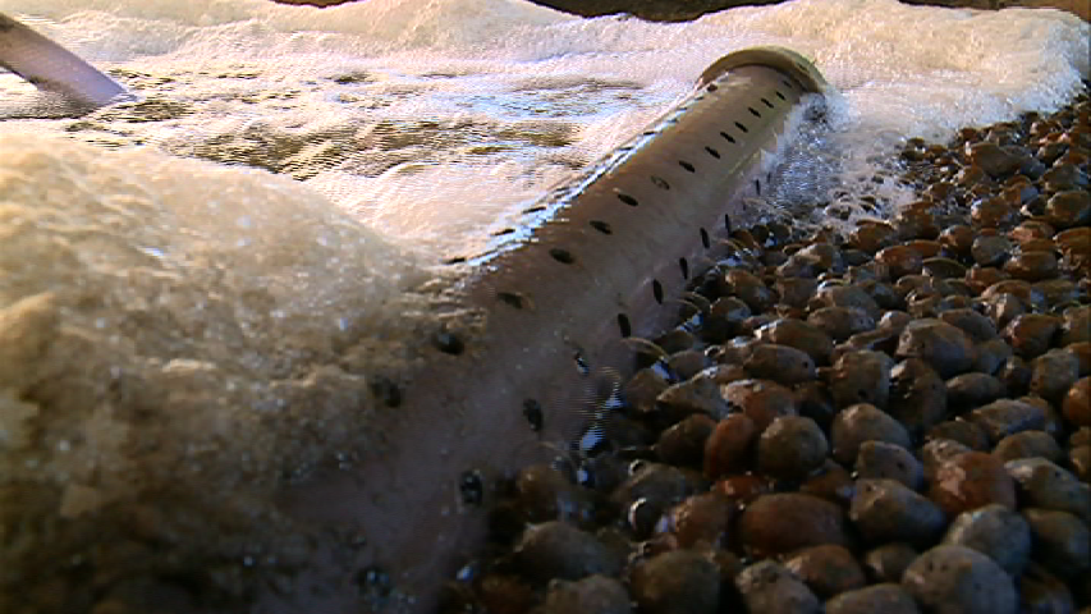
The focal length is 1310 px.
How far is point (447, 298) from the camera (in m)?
0.252
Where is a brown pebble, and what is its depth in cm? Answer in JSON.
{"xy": [563, 553], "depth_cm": 20.7}
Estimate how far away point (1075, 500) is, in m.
0.210
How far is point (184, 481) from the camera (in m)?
0.195
